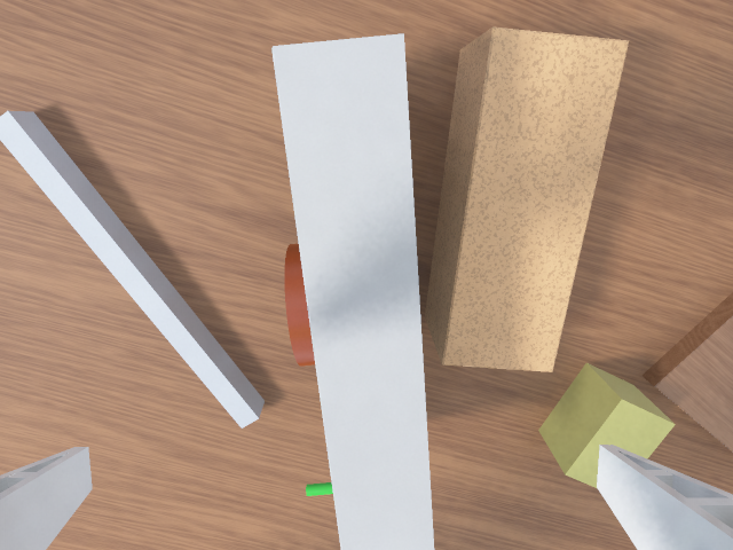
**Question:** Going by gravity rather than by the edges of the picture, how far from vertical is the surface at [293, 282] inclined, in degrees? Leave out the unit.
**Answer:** 50

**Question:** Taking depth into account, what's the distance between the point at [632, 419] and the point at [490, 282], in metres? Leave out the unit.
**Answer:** 0.122

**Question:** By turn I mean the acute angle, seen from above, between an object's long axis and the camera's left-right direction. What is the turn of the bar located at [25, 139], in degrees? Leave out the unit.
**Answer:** 58

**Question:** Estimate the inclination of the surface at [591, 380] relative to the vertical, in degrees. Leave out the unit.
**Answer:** 0

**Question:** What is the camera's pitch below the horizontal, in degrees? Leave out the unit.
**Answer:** 72

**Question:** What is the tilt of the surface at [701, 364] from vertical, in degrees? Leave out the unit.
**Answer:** 90

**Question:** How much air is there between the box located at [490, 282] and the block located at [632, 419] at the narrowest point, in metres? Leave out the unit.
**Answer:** 0.053

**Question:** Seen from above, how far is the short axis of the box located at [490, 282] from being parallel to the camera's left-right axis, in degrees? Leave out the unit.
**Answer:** 9

